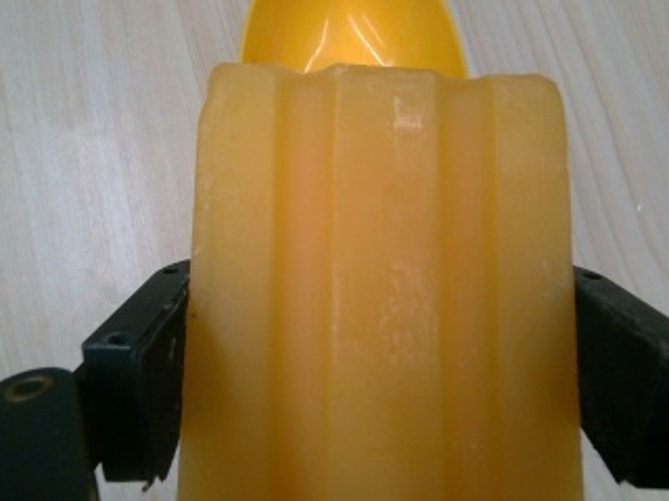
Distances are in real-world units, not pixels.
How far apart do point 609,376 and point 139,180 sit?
0.185 m

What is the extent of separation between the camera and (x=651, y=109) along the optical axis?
0.726ft

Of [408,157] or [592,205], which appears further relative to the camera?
[592,205]

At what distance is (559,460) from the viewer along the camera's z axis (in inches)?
2.91

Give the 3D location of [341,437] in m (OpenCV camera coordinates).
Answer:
(0.001, 0.029, 0.072)

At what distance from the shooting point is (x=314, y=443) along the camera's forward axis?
7.2cm

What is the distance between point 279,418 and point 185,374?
0.017 metres

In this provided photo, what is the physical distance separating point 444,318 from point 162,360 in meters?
0.045

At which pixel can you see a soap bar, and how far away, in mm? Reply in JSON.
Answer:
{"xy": [381, 303], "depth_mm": 74}

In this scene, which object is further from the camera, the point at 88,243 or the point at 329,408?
the point at 88,243

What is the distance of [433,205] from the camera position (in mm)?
77

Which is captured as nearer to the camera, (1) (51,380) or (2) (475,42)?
(1) (51,380)

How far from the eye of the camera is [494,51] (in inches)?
8.63

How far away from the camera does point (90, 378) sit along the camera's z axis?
2.43 inches

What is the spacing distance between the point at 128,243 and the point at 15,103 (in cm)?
8.2

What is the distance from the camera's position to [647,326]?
0.220 feet

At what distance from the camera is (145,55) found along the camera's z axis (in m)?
0.206

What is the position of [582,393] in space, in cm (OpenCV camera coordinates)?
(4.3, 2.5, 7.9)
